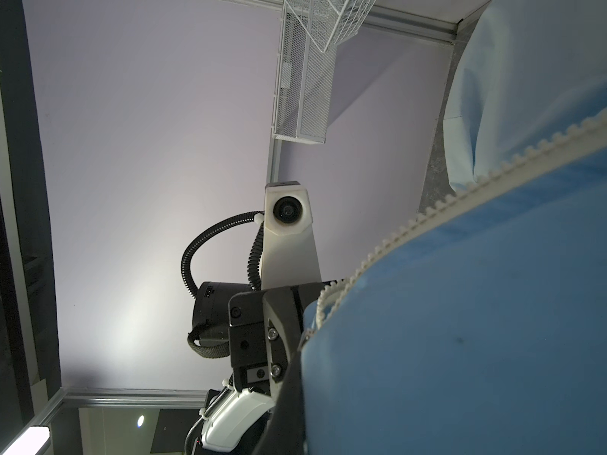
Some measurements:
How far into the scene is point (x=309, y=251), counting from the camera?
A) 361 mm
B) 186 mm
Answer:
B
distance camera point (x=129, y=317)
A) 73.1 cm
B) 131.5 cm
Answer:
A
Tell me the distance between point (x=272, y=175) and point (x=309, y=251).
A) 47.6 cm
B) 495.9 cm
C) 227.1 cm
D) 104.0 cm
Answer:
A
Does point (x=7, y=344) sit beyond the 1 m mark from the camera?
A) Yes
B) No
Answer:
A
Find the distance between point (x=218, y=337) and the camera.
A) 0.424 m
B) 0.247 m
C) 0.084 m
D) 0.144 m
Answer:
B
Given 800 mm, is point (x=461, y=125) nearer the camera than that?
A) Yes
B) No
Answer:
A
